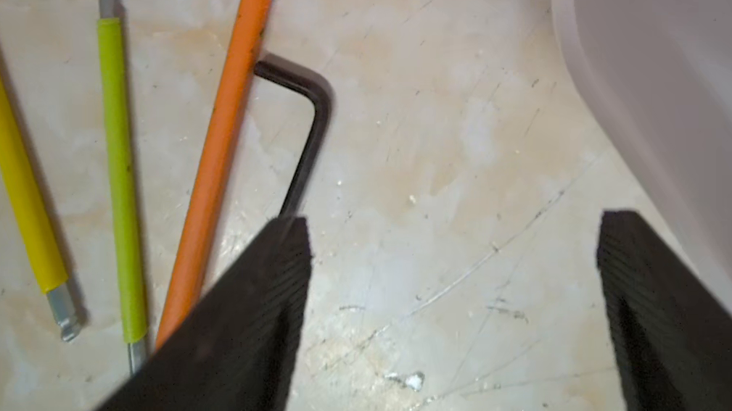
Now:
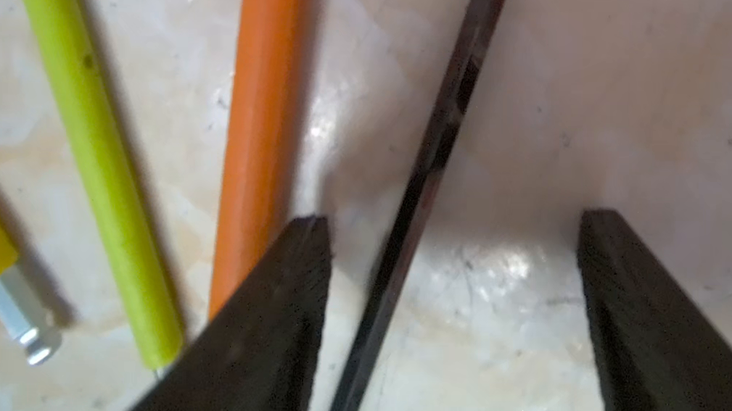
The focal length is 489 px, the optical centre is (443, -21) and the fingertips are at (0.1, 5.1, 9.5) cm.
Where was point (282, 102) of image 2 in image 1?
[217, 191]
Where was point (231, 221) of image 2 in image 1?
[182, 259]
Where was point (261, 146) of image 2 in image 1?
[205, 214]
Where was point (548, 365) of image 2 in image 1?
[339, 349]
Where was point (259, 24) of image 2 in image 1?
[211, 151]
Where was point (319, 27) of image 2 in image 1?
[239, 154]
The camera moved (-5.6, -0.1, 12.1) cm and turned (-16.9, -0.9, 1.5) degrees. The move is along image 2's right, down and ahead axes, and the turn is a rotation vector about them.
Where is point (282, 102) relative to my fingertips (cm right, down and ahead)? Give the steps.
Match in image 1: (217, 191)
Lens distortion: small, but non-square pixels can throw off triangulation
Depth by eye ≈ 9.1 cm
Right of the camera = (x − centre x) × depth ÷ focal length = (282 − 443) × 9.1 ÷ 489 = -3.0 cm
Down from the camera = (y − centre y) × depth ÷ focal length = (102 − (-21)) × 9.1 ÷ 489 = 2.3 cm
Offset = (right, down, depth) − fingertips = (-3.0, 2.3, 9.1) − (0.1, 5.1, 9.5) = (-3.1, -2.8, -0.4) cm
Between the fingers? no
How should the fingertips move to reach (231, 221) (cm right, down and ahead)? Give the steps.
Match in image 1: (182, 259)
Lens distortion: small, but non-square pixels can throw off triangulation
Depth by eye ≈ 9.3 cm
Right of the camera ≈ -4.0 cm
Down from the camera ≈ 4.3 cm
Offset = (right, down, depth) − fingertips = (-4.0, 4.3, 9.3) − (0.1, 5.1, 9.5) = (-4.1, -0.8, -0.2) cm
Between the fingers? maybe
